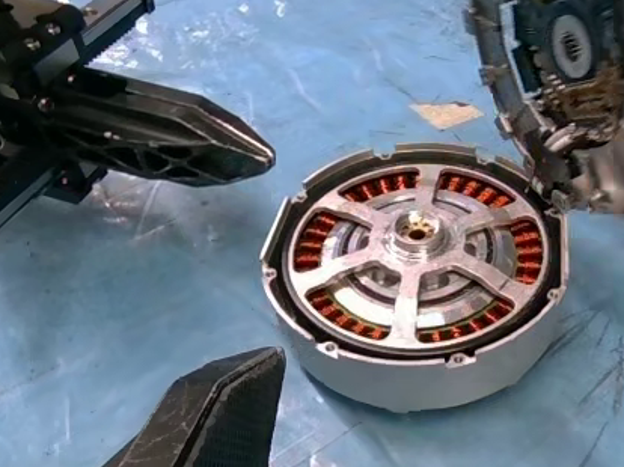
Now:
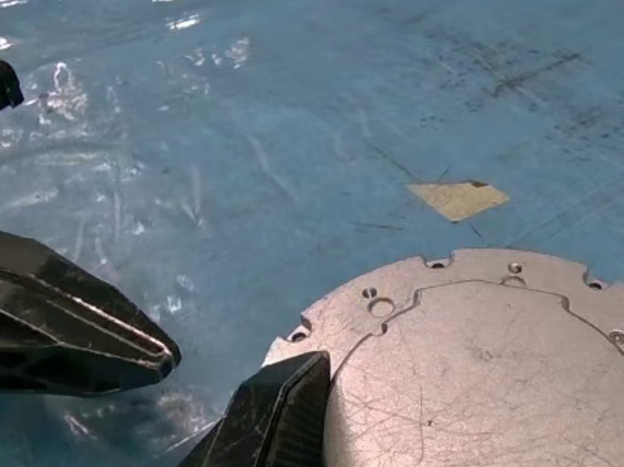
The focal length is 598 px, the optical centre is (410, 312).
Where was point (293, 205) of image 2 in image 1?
[322, 118]
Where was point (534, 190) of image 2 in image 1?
hidden
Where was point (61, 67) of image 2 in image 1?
hidden
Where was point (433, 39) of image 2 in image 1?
out of view
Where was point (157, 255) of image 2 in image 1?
hidden
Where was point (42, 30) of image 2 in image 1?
out of view
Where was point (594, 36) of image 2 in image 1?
out of view
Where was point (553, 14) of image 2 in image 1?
out of view
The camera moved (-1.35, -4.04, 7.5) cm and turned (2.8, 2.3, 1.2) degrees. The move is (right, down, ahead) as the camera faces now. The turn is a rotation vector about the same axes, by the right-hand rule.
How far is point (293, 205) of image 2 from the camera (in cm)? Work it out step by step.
Match in image 1: (322, 118)
Lens distortion: small
With the camera's turn undone = (322, 118) rotated by (-2.8, -2.3, -1.2) degrees = (295, 151)
Parallax in y = 151 - 205 = -54 px
Pixels from centre = 151 - 312 = -161 px
Depth = (focal length * move down - pixels from centre * move ahead) / parallax = (598 * (-4.04) - (-161) * 7.5) / (-54) = (-2415.92 - (-1207.5)) / (-54) = -1208.42 / (-54) = 22.4 cm
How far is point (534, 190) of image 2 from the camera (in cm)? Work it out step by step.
Match in image 1: hidden, so can't triangulate
Depth: about 21.5 cm
